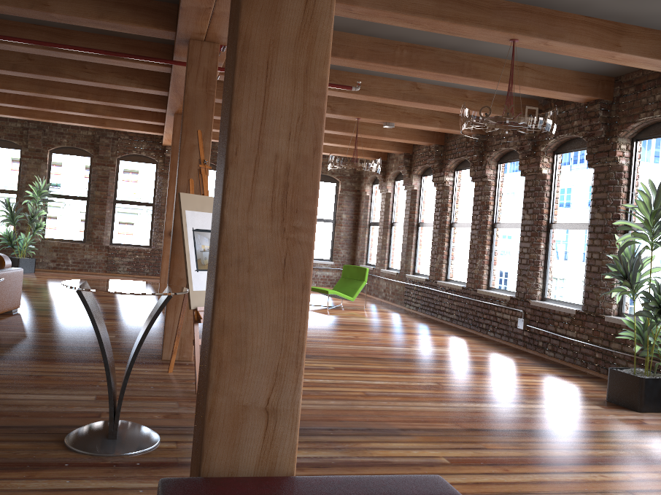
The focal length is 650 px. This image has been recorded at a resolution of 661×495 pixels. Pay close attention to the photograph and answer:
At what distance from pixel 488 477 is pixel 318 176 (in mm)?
2574

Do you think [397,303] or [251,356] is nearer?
[251,356]

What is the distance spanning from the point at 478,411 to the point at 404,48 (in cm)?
369

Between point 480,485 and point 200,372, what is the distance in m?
2.18

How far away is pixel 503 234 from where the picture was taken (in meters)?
9.85

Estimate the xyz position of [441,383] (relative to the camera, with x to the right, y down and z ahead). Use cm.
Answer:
(106, 130, 625)

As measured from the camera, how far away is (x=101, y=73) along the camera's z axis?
28.3ft

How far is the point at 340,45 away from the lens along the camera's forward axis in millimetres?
6493

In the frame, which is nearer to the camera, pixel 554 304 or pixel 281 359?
pixel 281 359

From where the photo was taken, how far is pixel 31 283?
11.7 m

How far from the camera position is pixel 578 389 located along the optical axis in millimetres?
6514

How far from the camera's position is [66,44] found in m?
6.56

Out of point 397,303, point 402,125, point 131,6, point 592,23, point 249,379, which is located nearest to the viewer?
point 249,379

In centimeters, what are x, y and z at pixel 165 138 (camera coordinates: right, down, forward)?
(-346, -230, 1345)

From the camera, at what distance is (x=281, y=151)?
193cm

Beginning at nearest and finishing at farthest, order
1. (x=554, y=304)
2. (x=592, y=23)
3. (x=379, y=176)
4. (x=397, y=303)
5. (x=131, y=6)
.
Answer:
(x=592, y=23) → (x=131, y=6) → (x=554, y=304) → (x=397, y=303) → (x=379, y=176)

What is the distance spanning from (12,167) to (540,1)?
496 inches

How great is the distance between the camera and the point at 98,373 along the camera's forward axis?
541cm

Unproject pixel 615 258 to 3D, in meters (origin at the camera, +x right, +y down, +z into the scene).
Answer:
(2.57, 0.10, 5.89)

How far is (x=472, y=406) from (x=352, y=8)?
11.1ft

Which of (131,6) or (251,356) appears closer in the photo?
(251,356)

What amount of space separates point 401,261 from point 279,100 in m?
11.5

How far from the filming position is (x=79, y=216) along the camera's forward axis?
48.2 feet
